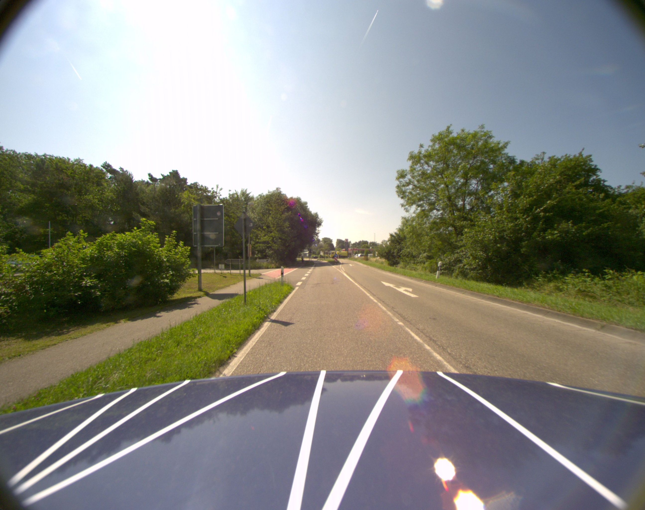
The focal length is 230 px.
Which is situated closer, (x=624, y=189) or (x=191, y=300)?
(x=191, y=300)

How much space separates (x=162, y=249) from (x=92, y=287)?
334 cm

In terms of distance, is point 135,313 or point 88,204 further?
point 88,204

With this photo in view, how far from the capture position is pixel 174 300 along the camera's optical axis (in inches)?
396

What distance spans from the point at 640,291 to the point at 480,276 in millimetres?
5143

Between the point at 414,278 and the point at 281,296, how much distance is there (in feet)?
27.5

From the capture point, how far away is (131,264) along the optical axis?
25.8 ft

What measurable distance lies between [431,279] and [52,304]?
14.7 m

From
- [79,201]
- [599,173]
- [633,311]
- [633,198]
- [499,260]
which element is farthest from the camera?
[79,201]

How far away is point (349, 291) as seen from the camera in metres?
10.3

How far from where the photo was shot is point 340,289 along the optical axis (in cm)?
1094

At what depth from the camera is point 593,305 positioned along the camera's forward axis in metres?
7.11

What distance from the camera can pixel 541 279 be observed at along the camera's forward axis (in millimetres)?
10464

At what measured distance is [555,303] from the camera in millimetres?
6907

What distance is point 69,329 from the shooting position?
6.33 m

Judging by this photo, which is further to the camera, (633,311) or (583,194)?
(583,194)

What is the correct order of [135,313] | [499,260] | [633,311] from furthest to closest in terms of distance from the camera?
[499,260] > [135,313] > [633,311]

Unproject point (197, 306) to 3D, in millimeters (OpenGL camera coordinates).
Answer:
(-4790, -1864, -8627)

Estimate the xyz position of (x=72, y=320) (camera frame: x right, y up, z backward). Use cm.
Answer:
(-770, -192, -693)

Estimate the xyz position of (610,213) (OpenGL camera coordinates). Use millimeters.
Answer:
(15734, 2412, -12413)

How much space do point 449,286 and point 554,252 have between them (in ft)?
24.9

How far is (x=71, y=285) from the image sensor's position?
23.1 feet

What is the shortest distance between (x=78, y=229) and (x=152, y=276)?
1287 inches
